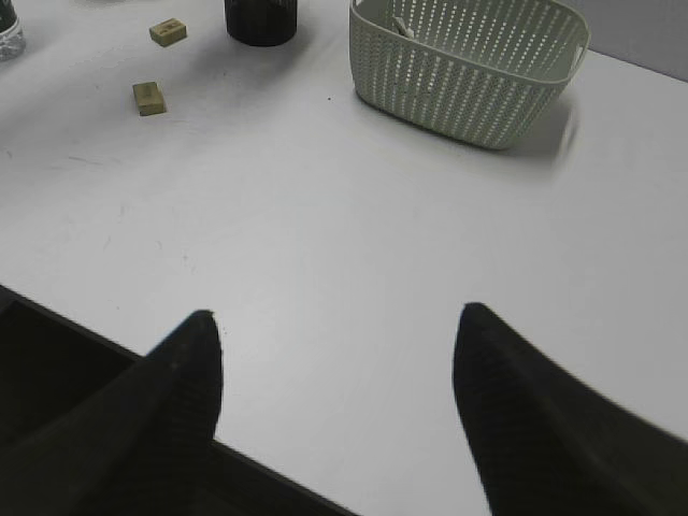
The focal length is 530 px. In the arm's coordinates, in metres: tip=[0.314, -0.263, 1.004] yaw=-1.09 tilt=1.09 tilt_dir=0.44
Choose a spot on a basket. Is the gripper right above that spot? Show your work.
Basket: at (462, 81)
Where the gripper would land: below the picture
Gap right in the picture: about 0.121 m
Gap up in the picture: about 0.320 m
Picture right, in the arm's axes = (cos(yaw), sin(yaw)) = (cos(-1.09), sin(-1.09)) = (0.462, -0.887)
Picture up, in the arm's axes = (-sin(yaw), cos(yaw)) = (0.887, 0.462)
Move = gap right * picture right + gap up * picture up = 0.121 * (0.462, -0.887) + 0.320 * (0.887, 0.462) = (0.340, 0.041) m
Goal = tip + move = (0.314, -0.263) + (0.340, 0.041) = (0.654, -0.222) m
Distance to move = sqrt(0.340^2 + 0.041^2) = 0.342 m
Lined up (within 0.02 m)? 0.342 >= 0.02, so no
